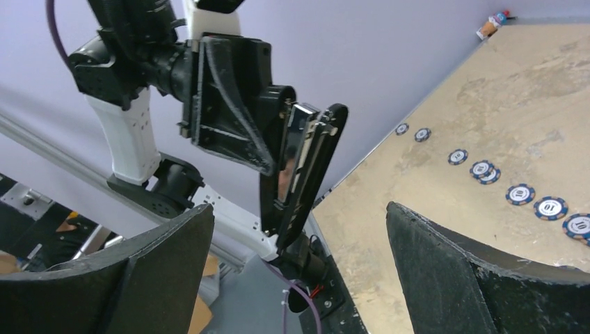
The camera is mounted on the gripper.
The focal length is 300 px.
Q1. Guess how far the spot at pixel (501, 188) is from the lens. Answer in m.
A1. 0.509 m

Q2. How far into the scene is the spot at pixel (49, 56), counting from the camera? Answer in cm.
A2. 64.4 cm

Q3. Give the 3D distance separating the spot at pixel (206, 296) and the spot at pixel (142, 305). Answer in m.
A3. 0.919 m

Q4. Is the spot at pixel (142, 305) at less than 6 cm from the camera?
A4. nope

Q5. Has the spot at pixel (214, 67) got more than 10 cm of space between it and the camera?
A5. yep

